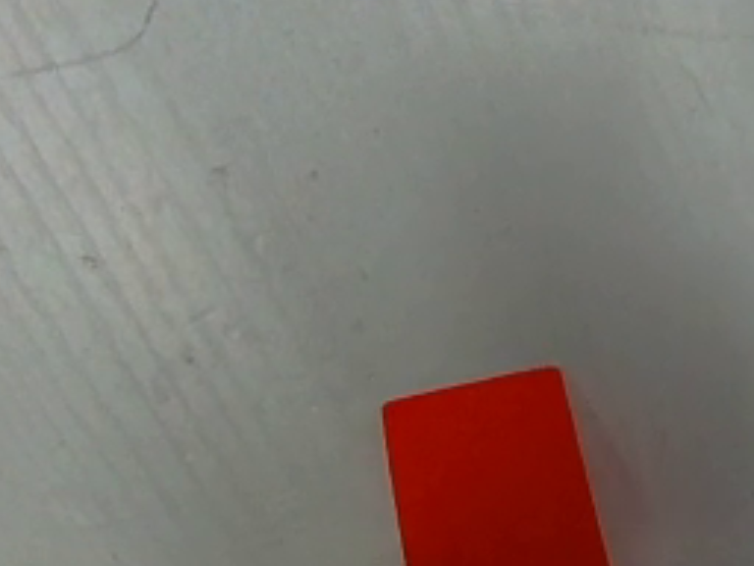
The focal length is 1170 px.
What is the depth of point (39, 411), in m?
0.157
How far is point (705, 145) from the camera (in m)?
0.150
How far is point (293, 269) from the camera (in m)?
0.153
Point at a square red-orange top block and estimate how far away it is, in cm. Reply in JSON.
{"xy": [505, 558], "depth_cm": 13.7}
